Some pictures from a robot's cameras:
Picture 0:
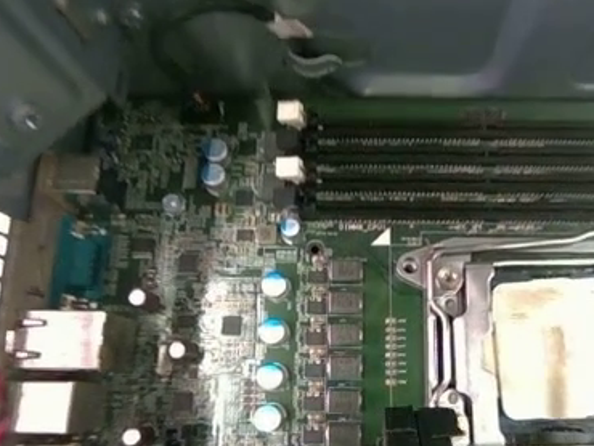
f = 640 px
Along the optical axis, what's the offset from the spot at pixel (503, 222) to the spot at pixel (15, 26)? -0.069 metres
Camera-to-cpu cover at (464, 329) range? 0.204 metres
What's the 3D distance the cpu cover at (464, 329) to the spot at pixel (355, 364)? 0.037 metres
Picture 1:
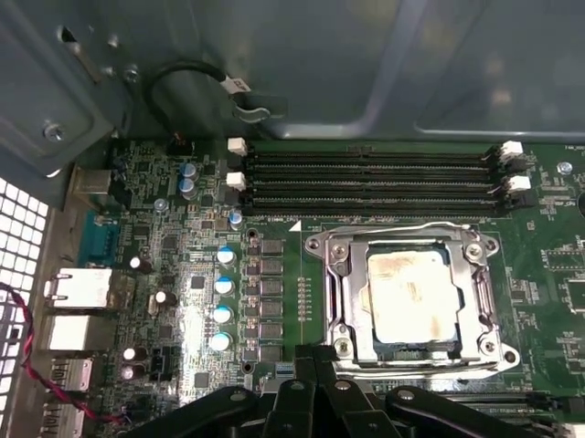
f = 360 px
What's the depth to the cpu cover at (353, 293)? 0.178 metres
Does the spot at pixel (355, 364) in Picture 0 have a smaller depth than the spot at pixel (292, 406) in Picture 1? no
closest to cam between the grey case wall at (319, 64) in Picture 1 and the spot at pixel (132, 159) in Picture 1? the grey case wall at (319, 64) in Picture 1
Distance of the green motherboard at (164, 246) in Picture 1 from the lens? 0.190 metres
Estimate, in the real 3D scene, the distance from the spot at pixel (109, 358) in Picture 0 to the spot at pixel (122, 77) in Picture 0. 0.085 metres
